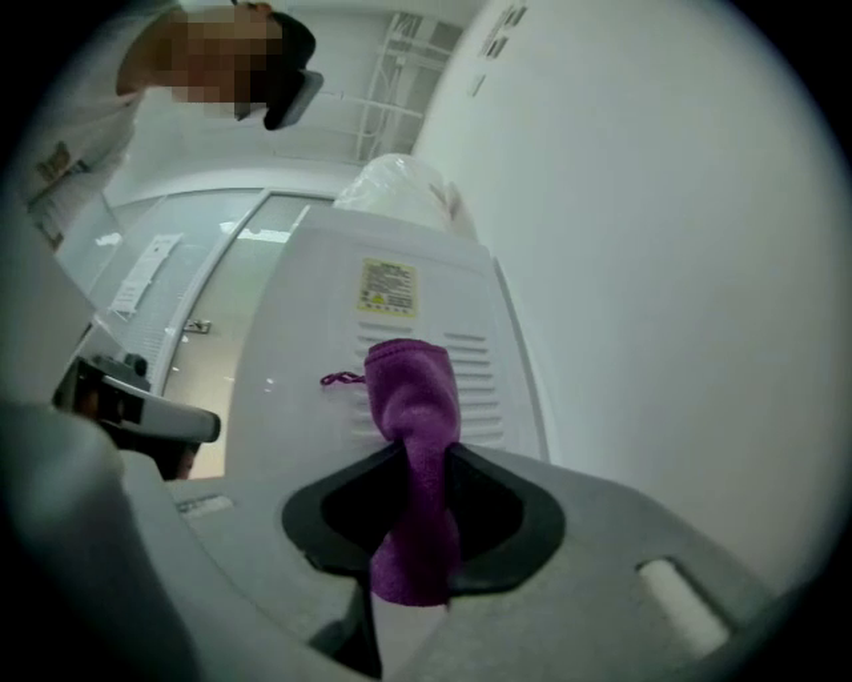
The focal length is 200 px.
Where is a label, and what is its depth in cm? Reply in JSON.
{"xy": [388, 288], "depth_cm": 19.2}
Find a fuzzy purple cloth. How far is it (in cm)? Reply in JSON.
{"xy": [410, 388], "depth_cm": 10.5}
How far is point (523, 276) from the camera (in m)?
0.242
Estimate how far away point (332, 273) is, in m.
0.178
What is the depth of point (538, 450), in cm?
16.8
